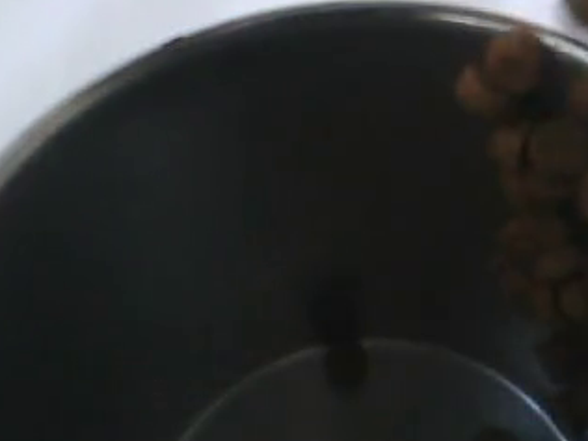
Depth estimate for the point at 307,330, please.
The depth is 4.6 inches.

What is the depth value of the point at 25,90?
23.0 inches, roughly.

Give the depth of the point at 510,10 relative to the camera.
It's about 21.3 inches away.

Camera distance of the point at 458,339?
The camera is 4.5 inches from the point at 458,339.

From where this photo was taken, how far away is the point at 47,21?
Maybe 23.0 inches.

how far is the point at 510,10 from the point at 458,339 in real life
Roughly 18.2 inches.

